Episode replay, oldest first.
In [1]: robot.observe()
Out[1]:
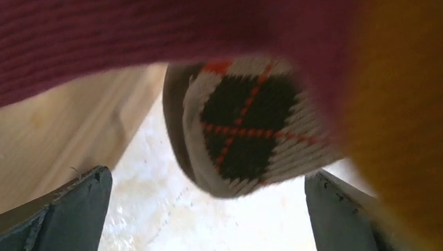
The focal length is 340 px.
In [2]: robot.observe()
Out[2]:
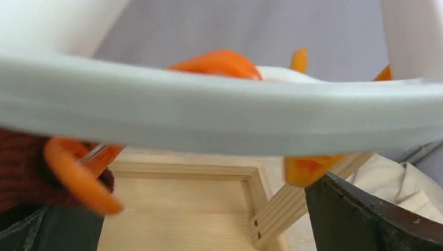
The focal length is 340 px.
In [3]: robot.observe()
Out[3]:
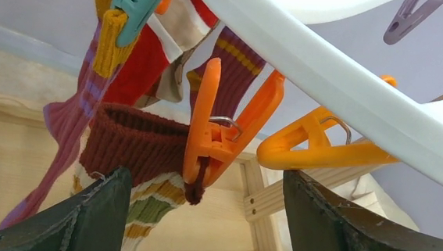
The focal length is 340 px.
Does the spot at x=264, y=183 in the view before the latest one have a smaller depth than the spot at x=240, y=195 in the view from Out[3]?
yes

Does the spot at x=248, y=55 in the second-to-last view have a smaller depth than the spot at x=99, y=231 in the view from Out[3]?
no

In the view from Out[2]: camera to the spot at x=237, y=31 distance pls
0.53 meters

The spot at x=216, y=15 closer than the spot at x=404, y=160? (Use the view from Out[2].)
yes

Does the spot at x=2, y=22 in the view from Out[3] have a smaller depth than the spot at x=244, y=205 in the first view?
no

